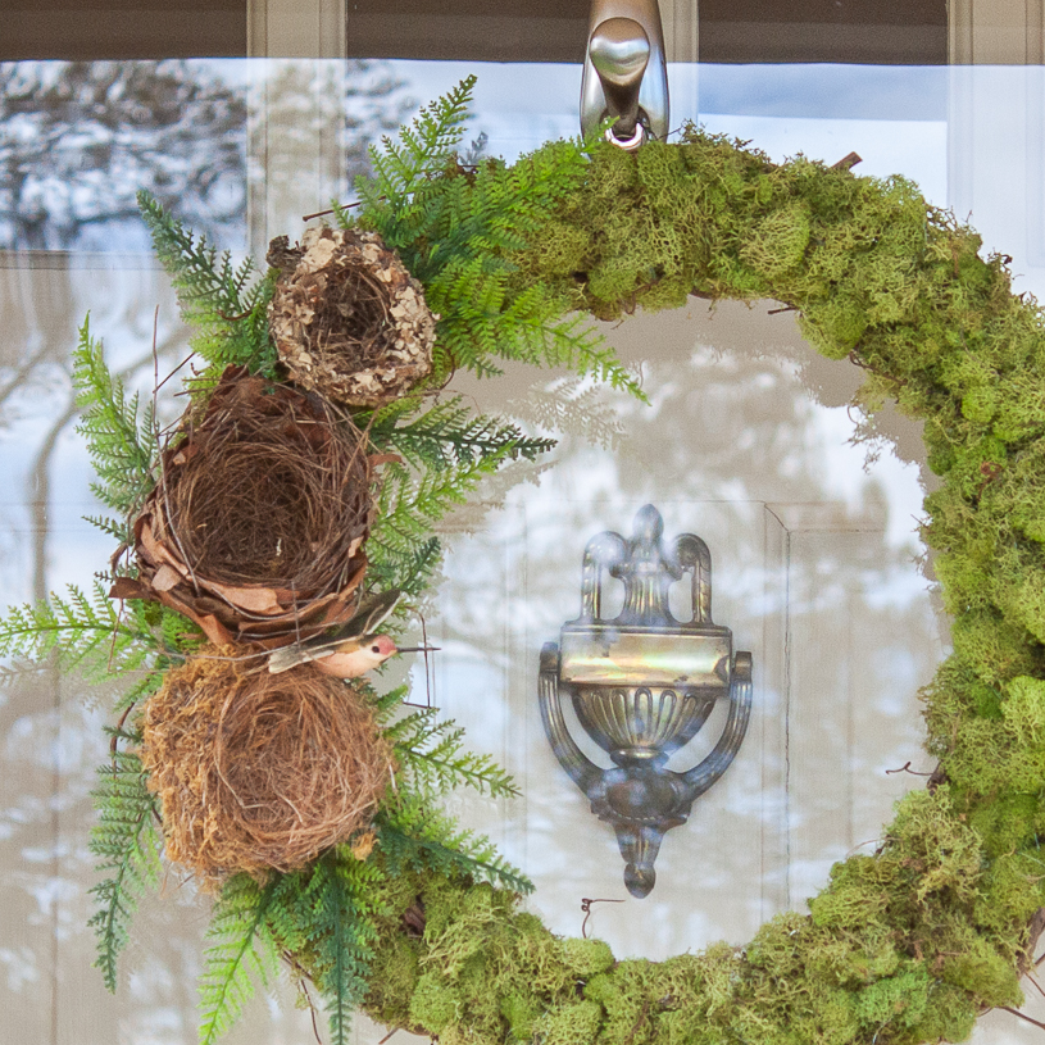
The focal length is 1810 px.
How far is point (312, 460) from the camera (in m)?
0.886
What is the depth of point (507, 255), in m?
0.929
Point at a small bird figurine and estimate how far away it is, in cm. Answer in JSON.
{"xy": [345, 643], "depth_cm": 87.9}
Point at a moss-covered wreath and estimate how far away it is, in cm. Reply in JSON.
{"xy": [450, 882], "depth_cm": 94.1}
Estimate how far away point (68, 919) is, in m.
1.061
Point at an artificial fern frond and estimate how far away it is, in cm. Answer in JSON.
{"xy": [122, 853], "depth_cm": 91.5}
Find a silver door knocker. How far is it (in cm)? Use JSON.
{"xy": [643, 687], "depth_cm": 101.8}
